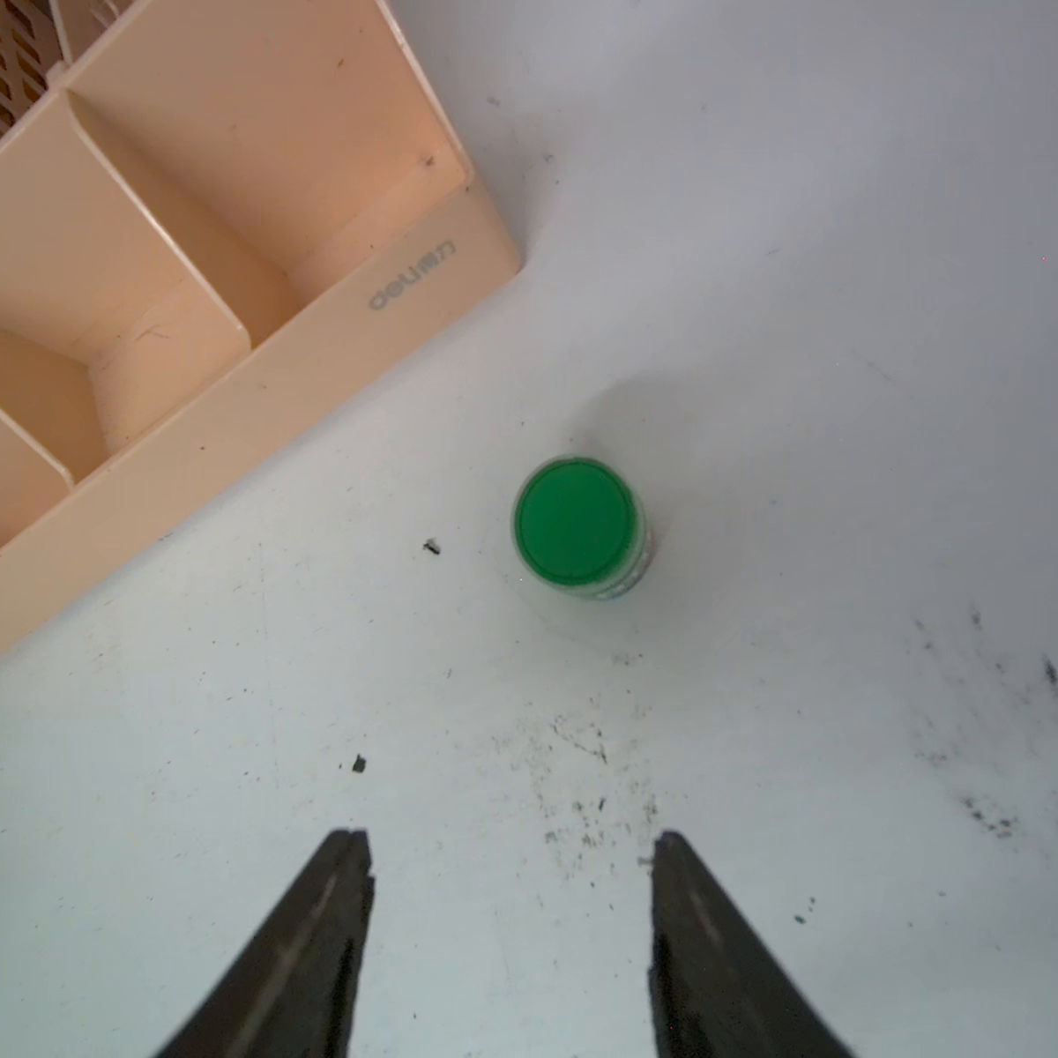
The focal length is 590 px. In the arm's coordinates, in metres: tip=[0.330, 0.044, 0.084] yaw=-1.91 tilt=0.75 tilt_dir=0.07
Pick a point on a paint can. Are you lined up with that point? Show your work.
Paint can: at (574, 523)
Spot straight below the gripper: (594, 778)
Gap right in the image ≈ 0.004 m
Gap up in the image ≈ 0.061 m
Image right, in the arm's axes = (cos(yaw), sin(yaw)) = (cos(-1.91), sin(-1.91)) = (-0.333, -0.943)
Image up, in the arm's axes = (-sin(yaw), cos(yaw)) = (0.943, -0.333)
Move = gap right × image right + gap up × image up = 0.004 × (-0.333, -0.943) + 0.061 × (0.943, -0.333) = (0.056, -0.024) m
New position = tip + move = (0.330, 0.044) + (0.056, -0.024) = (0.386, 0.020) m
Distance to move = √(0.056² + (-0.024)²) = 0.061 m
Lined up (within 0.02 m)? 0.061 ≥ 0.02, so no
